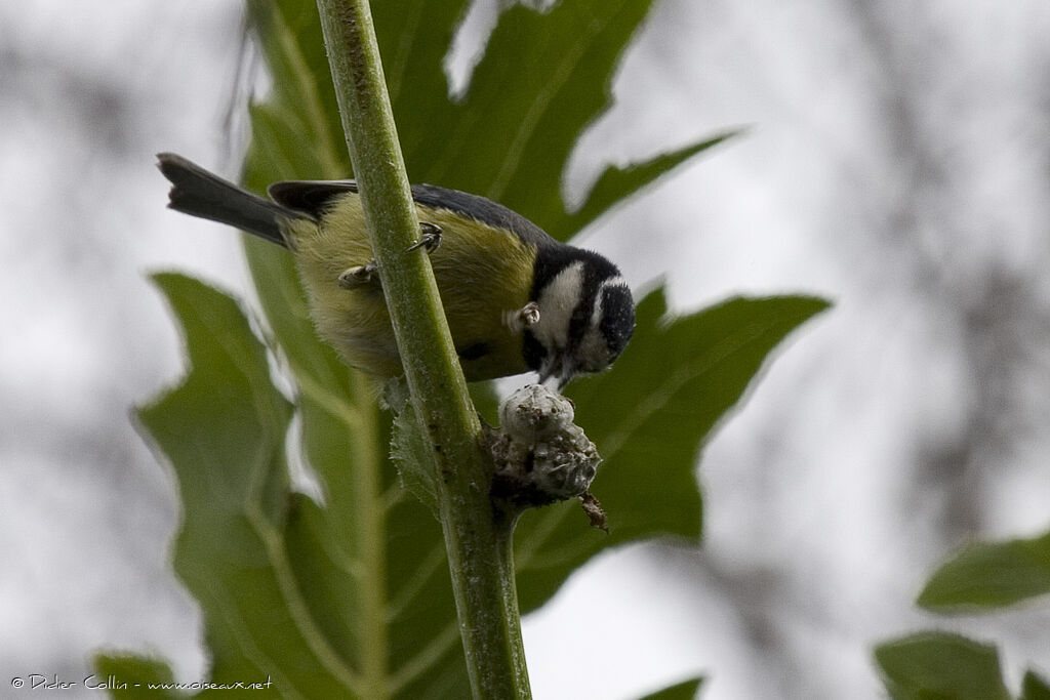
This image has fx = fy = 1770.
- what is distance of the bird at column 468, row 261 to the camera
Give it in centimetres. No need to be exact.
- 39 centimetres
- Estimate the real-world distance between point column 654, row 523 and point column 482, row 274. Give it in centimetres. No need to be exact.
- 13 centimetres
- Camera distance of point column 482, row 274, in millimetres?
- 390 millimetres
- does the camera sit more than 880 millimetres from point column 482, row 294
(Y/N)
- N
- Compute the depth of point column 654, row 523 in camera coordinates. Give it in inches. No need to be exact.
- 11 inches
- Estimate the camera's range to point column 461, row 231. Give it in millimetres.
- 390 millimetres
